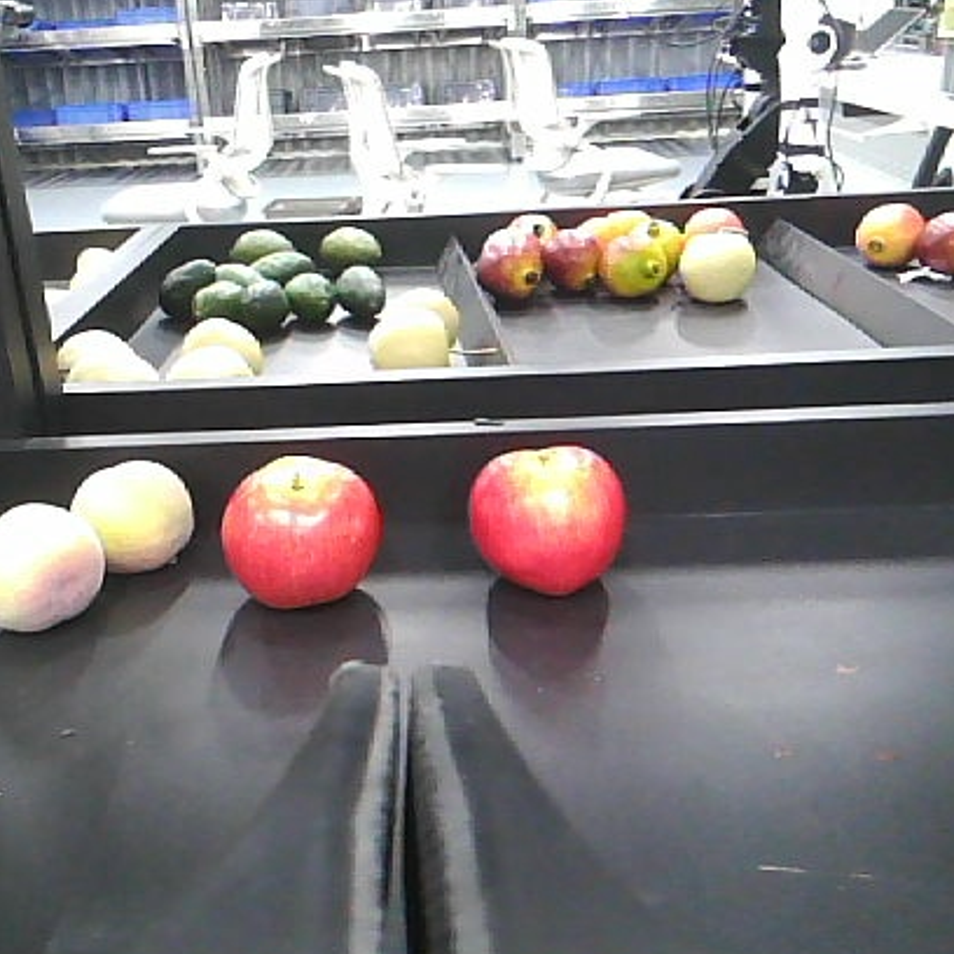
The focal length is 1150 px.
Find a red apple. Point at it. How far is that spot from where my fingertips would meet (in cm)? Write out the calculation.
Where the fingertips would meet: pixel (400, 753), depth ≈ 12.0 cm
Red apple: pixel (550, 503), depth ≈ 68.5 cm
Forward = object depth - fingertip depth = 68.5 - 12.0 = 56.5 cm
Right of the fingertips ≈ 9.0 cm
Down from the fingertips ≈ -0.7 cm
Straight-line distance = sqrt(forward^2 + right^2 + down^2) = sqrt(56.5^2 + 9.0^2 + (-0.7)^2) = 57.2 cm
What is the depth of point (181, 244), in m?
1.537
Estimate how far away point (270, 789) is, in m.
0.558
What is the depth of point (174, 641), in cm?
69.5
